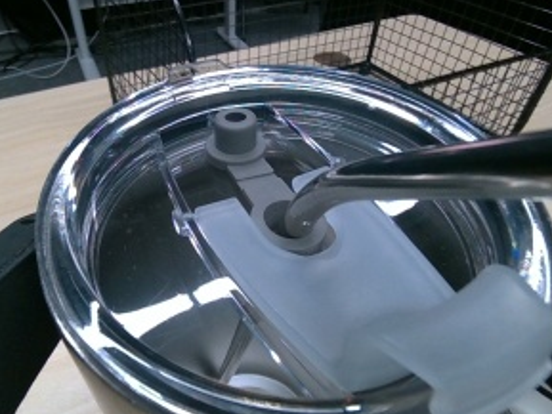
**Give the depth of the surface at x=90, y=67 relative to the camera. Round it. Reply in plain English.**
Somewhere near 1.80 meters.

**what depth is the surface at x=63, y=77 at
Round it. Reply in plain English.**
1.79 meters.

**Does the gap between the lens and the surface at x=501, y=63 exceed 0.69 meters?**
no

